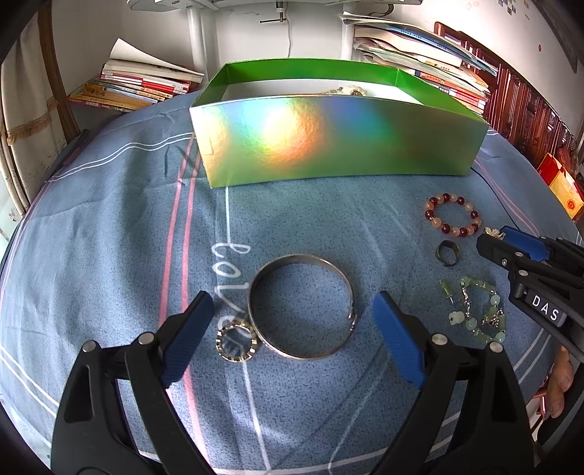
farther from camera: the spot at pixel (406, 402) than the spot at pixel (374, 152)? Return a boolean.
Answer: False
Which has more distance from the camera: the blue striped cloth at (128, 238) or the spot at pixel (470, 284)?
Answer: blue striped cloth at (128, 238)
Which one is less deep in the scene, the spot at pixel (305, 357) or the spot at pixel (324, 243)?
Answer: spot at pixel (305, 357)
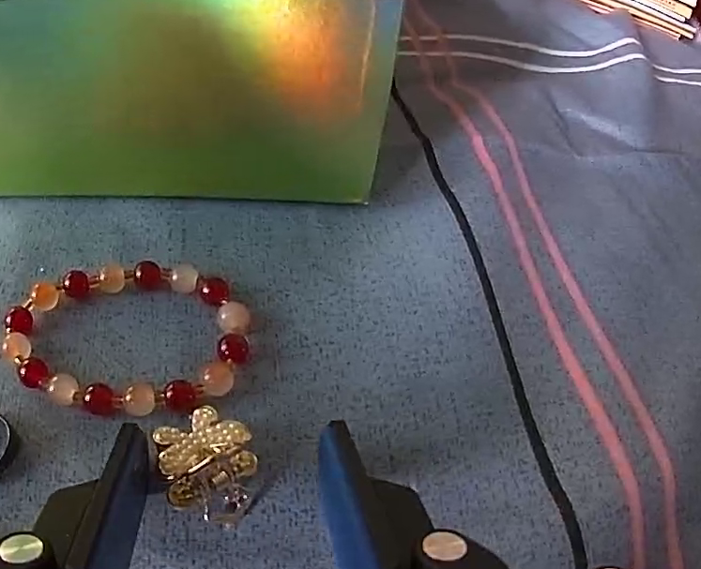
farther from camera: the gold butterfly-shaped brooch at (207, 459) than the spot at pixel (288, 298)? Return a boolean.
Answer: False
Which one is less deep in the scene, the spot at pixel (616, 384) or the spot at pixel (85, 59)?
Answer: spot at pixel (85, 59)
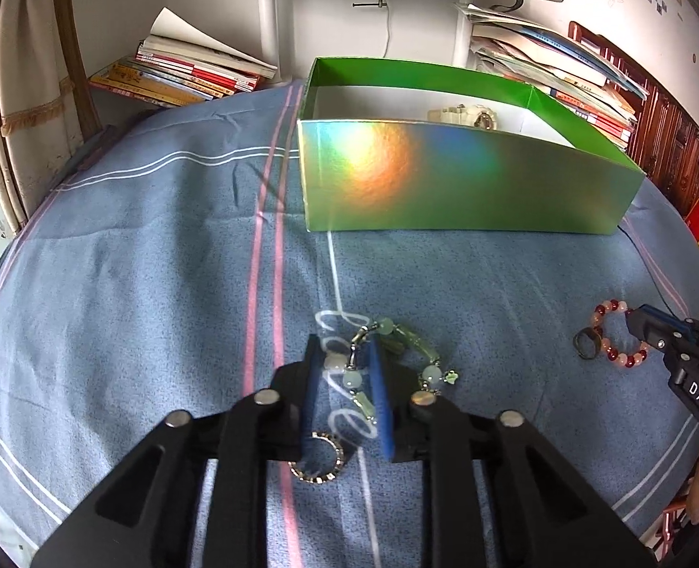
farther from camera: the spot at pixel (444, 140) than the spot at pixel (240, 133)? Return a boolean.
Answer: False
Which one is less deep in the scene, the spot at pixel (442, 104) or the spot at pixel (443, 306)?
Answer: spot at pixel (443, 306)
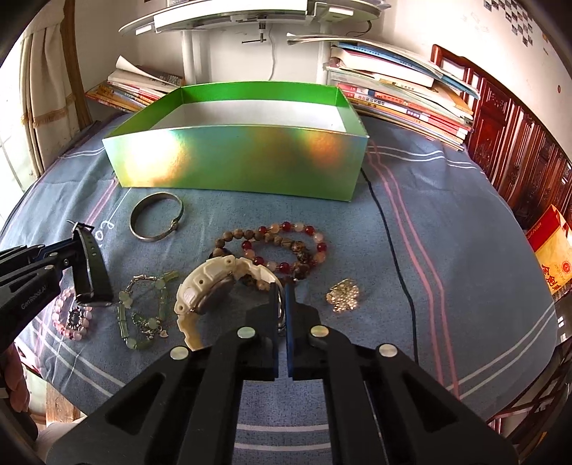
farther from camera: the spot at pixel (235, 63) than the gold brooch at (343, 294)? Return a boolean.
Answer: True
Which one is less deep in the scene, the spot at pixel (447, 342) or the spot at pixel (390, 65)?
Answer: spot at pixel (447, 342)
